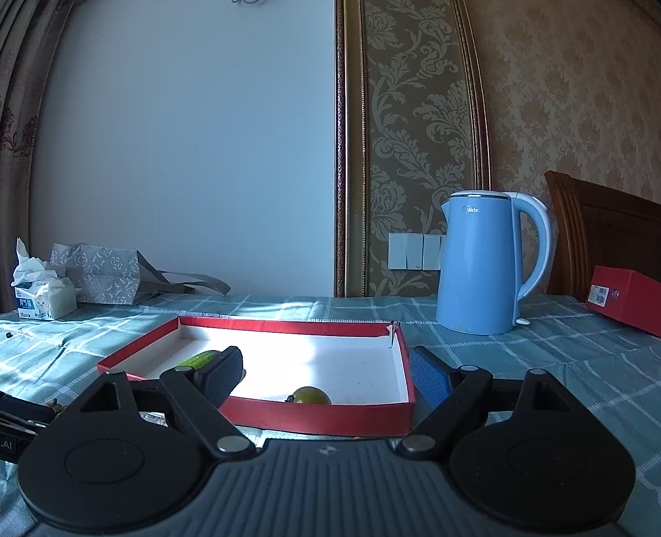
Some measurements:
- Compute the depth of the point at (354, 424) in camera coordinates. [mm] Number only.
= 228
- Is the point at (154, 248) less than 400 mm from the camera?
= no
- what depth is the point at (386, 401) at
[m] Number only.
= 0.283
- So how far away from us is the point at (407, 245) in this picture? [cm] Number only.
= 76.4
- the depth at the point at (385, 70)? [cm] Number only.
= 71.4
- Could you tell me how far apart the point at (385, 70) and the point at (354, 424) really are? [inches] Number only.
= 32.3
